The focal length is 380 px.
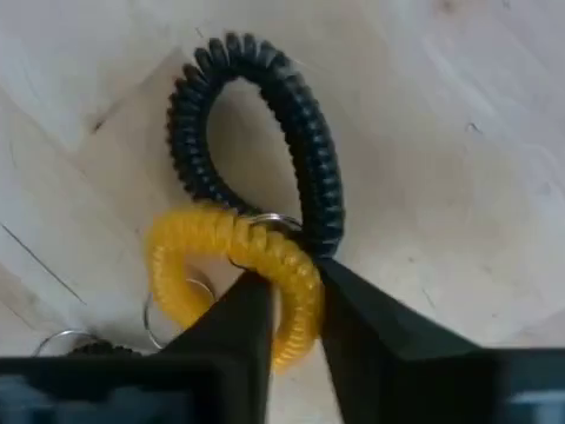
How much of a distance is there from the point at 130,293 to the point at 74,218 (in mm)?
29

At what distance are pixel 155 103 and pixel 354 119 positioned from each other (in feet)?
0.166

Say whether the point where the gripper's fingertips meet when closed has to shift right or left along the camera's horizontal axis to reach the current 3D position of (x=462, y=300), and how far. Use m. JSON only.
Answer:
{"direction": "right", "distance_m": 0.046}

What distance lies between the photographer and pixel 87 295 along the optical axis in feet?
0.393

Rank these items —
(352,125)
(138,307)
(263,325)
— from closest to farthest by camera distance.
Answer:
(263,325) < (352,125) < (138,307)

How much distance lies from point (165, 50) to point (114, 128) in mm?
25

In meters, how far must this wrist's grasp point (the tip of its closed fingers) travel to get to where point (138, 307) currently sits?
0.054

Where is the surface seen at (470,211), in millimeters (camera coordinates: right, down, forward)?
(49, 0, 102)

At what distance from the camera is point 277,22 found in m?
0.089

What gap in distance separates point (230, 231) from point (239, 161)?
2.0cm

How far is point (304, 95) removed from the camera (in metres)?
0.087

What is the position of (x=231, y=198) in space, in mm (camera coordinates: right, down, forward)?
(-14, -4, 101)

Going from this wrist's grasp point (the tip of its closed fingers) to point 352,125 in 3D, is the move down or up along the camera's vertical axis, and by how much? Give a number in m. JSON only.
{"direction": "up", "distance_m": 0.039}

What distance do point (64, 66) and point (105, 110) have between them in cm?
1.4

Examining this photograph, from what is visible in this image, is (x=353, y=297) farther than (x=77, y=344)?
No

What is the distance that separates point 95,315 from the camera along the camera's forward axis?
12.2 centimetres

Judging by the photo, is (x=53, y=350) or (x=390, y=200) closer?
(x=390, y=200)

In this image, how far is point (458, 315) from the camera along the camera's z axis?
11.4 centimetres

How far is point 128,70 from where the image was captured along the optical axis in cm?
9.4

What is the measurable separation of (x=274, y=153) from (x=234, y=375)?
69 mm

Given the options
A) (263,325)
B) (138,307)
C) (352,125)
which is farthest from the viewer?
(138,307)

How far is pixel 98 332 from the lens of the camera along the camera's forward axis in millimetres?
125

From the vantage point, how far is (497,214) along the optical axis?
4.03 inches

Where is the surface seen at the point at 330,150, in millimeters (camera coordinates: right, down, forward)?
(11, -14, 90)

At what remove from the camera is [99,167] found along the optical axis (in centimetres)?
10.4

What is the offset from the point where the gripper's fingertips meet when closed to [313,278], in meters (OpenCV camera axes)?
(0.002, -0.002, -0.018)
